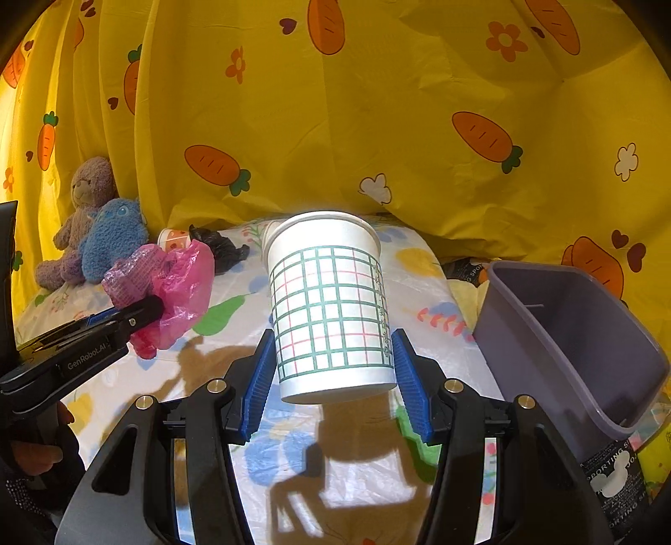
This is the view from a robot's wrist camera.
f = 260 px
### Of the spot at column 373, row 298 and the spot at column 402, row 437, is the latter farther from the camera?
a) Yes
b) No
a

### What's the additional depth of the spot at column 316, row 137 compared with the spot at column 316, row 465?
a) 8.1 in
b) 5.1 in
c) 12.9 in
a

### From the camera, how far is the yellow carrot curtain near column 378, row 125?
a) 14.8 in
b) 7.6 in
a

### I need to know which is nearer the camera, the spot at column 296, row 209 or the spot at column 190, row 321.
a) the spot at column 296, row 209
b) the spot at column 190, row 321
b

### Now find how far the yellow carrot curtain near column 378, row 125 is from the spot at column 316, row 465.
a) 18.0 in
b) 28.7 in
a

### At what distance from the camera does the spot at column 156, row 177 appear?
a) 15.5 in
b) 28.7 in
a

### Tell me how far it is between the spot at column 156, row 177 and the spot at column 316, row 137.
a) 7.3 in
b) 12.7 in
b

